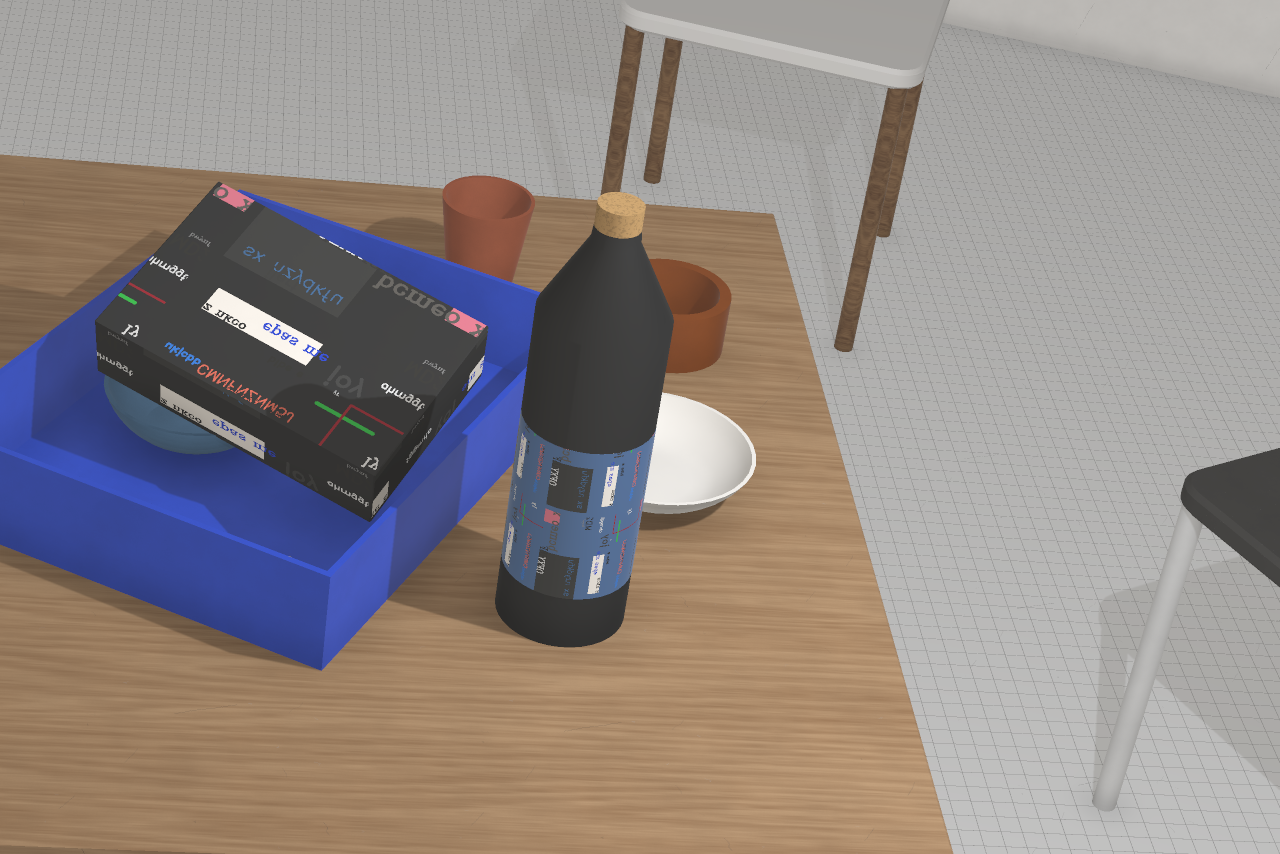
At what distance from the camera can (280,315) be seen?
1.85 metres

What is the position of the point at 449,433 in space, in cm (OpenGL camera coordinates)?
(-13.9, -0.5, -196.7)

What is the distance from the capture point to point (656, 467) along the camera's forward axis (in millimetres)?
1965

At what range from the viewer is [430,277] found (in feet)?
6.70

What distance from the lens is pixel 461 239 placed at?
2102 mm

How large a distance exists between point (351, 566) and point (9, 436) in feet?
1.00

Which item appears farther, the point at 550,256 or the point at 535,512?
the point at 550,256

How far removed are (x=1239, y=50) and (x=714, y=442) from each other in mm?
3201

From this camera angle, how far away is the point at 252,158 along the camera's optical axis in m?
4.21

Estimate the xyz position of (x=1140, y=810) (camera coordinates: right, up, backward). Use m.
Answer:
(0.591, -0.453, -3.171)

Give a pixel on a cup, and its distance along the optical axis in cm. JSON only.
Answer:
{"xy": [486, 223], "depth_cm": 208.5}

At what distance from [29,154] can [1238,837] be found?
2.11 meters

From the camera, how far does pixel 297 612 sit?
1.71 m

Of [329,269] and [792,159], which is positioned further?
[792,159]

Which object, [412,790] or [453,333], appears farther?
[453,333]

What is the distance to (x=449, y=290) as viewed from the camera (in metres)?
2.04

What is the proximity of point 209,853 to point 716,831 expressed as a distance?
308 mm

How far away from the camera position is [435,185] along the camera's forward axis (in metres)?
4.22
